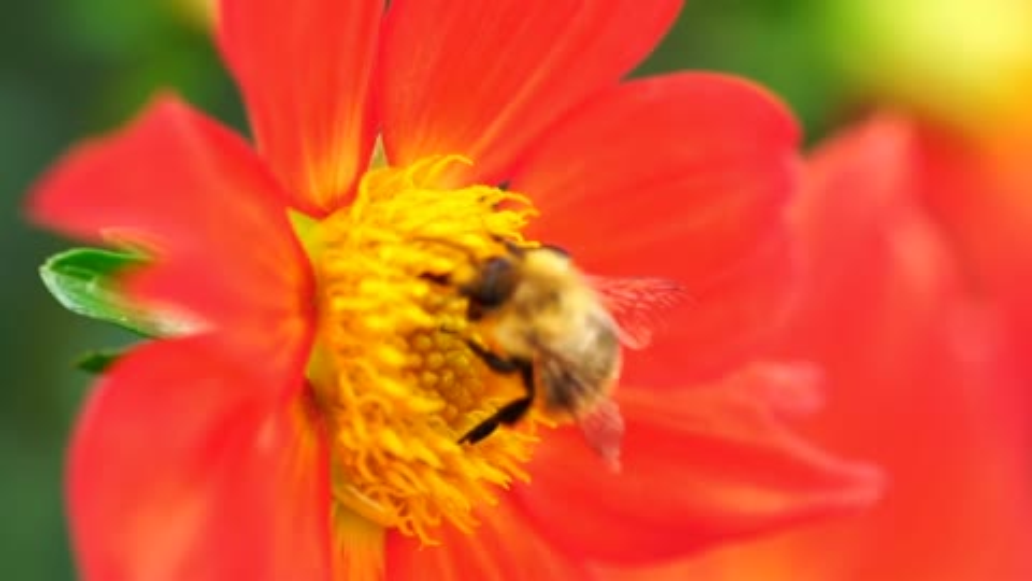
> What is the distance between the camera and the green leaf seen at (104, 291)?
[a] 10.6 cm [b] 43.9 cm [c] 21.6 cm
c
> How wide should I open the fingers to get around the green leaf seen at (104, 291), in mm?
5 mm
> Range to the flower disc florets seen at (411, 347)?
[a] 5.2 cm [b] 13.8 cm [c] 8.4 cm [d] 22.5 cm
d
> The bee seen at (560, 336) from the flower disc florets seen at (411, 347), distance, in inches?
0.4 in
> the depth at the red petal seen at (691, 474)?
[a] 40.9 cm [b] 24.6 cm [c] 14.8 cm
b
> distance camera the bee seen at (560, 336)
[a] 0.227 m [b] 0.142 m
a
